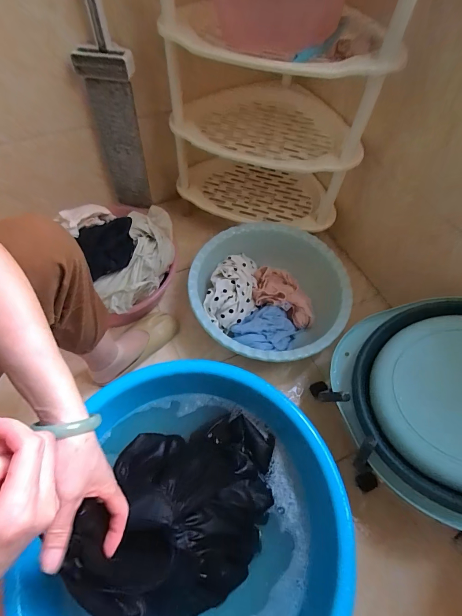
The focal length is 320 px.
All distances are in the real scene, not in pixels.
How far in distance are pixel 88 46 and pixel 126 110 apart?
5.15 inches

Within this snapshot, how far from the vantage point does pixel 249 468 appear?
1.940ft

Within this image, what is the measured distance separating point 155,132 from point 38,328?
0.759m

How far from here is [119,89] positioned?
68.3 centimetres

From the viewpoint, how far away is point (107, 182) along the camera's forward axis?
0.904 meters

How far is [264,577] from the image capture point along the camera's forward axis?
0.540m

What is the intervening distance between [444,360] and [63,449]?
1.925ft

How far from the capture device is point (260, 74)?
2.801 ft

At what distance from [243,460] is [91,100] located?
0.838 meters

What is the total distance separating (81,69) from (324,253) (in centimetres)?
68.9

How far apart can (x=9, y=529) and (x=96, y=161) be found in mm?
874

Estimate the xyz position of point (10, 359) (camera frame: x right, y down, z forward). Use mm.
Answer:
(-212, 48, 301)

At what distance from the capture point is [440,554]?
0.620 meters

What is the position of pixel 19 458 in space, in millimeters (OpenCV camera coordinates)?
(-148, 104, 222)

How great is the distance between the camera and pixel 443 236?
74.1 cm

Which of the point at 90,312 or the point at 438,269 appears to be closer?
the point at 90,312

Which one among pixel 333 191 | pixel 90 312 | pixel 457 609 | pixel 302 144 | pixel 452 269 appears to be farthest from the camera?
pixel 333 191

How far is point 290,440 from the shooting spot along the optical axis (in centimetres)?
64.3

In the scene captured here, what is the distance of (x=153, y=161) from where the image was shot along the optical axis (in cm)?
94.6

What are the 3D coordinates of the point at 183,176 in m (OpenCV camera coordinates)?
(-0.149, -0.406, 0.968)

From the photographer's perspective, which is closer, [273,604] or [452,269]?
[273,604]

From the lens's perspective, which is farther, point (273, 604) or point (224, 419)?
point (224, 419)

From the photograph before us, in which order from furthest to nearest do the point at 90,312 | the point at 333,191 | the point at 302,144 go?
1. the point at 333,191
2. the point at 302,144
3. the point at 90,312
